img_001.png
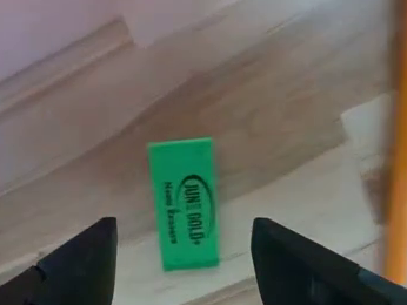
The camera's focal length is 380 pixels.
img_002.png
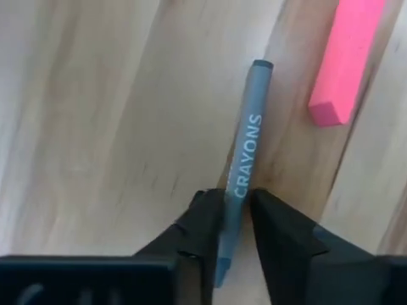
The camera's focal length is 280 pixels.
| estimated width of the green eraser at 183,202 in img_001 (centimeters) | 2.1 |
